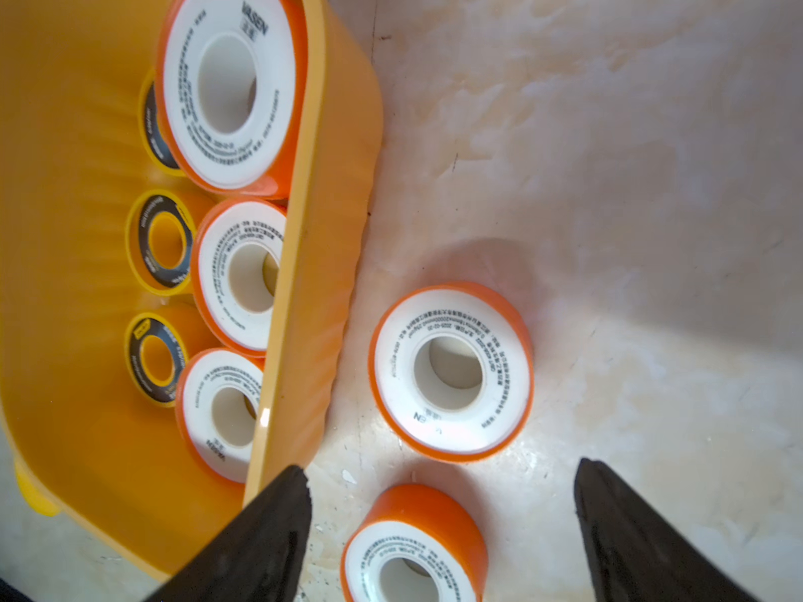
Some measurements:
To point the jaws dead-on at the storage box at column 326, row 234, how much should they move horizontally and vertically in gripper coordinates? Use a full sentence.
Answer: To line the gripper up with the storage box at column 326, row 234 in its own frame, it should move 45 mm to the left and 50 mm up.
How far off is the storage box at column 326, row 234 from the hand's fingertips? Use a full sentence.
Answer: The distance separating the storage box at column 326, row 234 from the fingertips is 89 mm.
